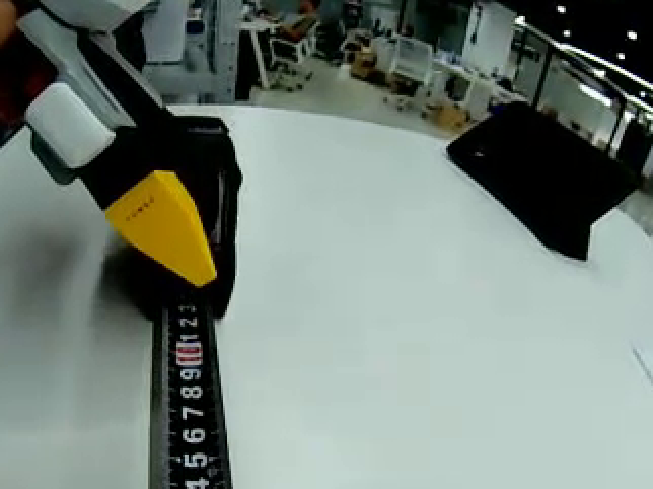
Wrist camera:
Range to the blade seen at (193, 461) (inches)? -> 4.9 in.
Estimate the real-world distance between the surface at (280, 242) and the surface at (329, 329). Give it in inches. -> 3.2 in.
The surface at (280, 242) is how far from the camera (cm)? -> 27.8 cm.
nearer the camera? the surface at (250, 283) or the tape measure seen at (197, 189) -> The tape measure seen at (197, 189).
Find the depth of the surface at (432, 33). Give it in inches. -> 198.1 in.
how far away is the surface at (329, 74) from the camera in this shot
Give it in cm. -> 470.5 cm.
